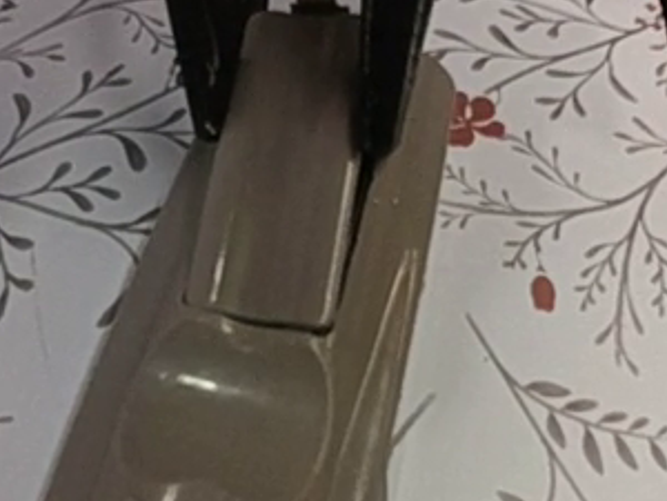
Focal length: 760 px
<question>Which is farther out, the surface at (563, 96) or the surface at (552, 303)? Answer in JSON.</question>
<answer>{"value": "surface at (563, 96)"}</answer>
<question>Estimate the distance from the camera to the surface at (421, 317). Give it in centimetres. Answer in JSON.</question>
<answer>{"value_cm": 14.4}</answer>
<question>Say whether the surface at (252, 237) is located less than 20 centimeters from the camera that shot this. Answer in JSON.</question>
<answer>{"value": true}</answer>
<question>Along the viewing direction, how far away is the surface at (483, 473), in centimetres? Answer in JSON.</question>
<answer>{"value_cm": 12.6}</answer>
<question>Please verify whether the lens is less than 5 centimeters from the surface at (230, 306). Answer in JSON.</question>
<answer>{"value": false}</answer>
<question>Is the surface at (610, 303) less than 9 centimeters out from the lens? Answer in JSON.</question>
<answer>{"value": false}</answer>
